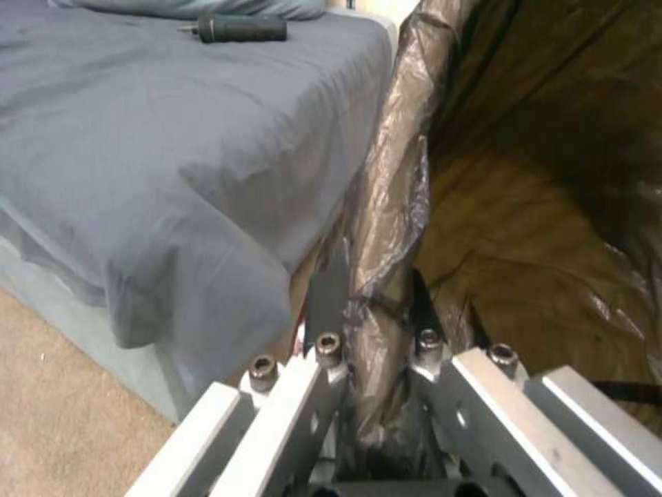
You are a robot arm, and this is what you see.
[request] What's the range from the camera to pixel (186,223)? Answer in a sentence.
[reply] The estimated depth of pixel (186,223) from the camera is 31.4 cm.
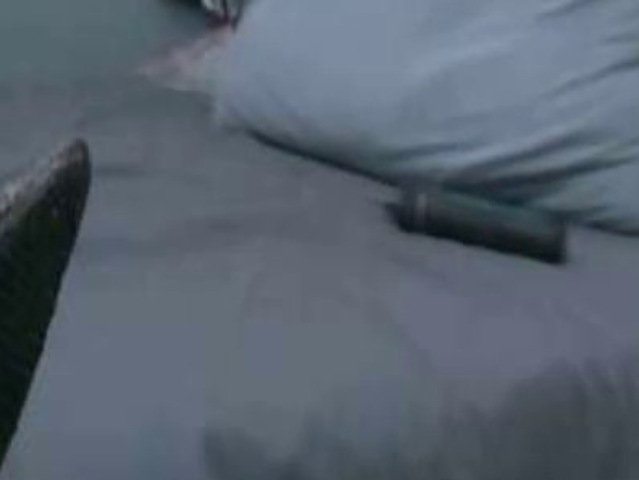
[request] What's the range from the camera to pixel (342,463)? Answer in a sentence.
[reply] The estimated depth of pixel (342,463) from the camera is 43.5 cm.
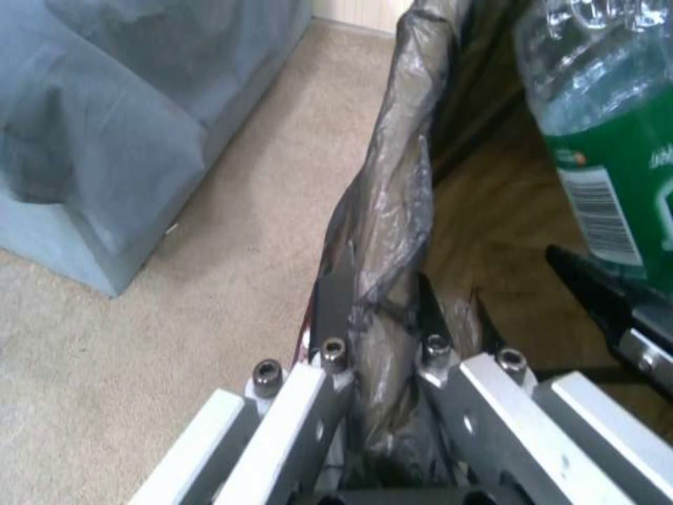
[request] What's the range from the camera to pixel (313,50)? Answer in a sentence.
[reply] The estimated depth of pixel (313,50) from the camera is 85.8 cm.
